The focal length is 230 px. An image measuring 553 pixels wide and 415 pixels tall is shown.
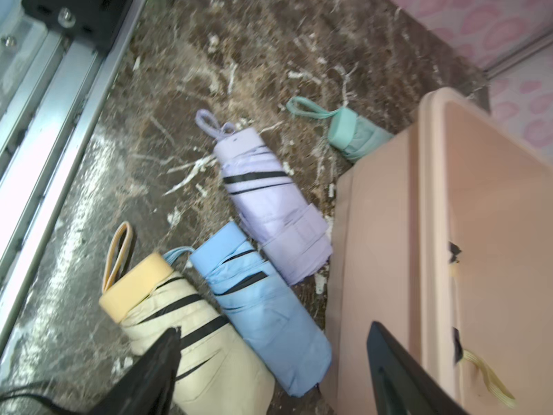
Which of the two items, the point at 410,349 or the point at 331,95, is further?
the point at 331,95

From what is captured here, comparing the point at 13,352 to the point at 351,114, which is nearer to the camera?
the point at 13,352

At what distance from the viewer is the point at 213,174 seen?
25.2 centimetres

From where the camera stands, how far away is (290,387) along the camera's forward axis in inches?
8.14

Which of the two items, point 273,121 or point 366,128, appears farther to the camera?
point 366,128

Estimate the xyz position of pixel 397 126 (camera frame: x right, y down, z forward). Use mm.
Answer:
(207, -131, 414)

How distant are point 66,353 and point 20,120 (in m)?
0.184

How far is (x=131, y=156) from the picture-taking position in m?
0.218

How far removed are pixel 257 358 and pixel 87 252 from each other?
0.557ft

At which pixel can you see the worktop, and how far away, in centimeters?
(113, 180), 20.7 centimeters

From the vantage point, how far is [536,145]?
0.523 m

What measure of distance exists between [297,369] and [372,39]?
0.498 meters

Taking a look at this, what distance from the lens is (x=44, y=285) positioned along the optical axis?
17.2 cm

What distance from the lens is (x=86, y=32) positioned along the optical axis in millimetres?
214

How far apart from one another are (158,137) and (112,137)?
41 mm

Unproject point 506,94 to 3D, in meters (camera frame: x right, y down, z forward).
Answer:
(0.550, -0.253, 0.595)

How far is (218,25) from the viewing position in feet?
0.959

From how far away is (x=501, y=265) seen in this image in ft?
0.950
